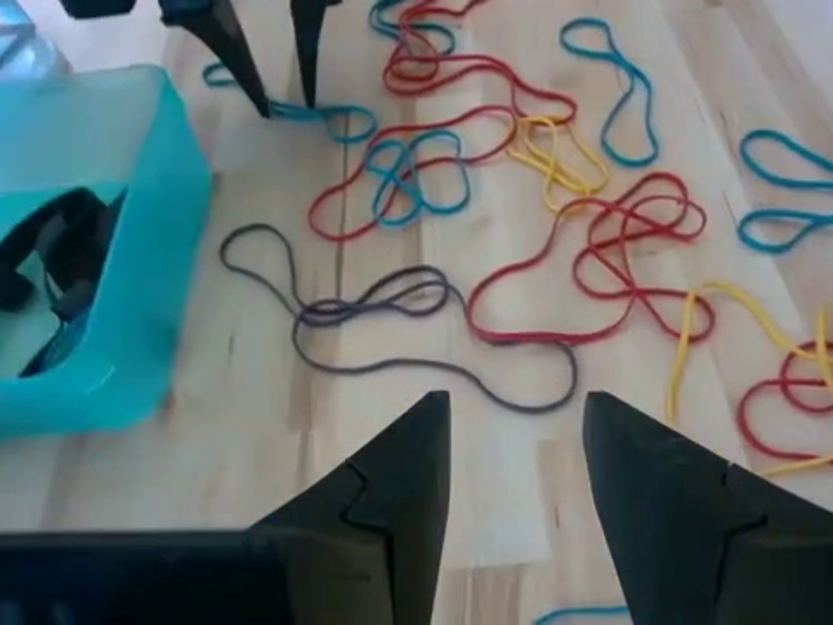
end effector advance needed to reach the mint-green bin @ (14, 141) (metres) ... 0.244
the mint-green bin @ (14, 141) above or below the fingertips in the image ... above
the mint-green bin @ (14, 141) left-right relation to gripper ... left
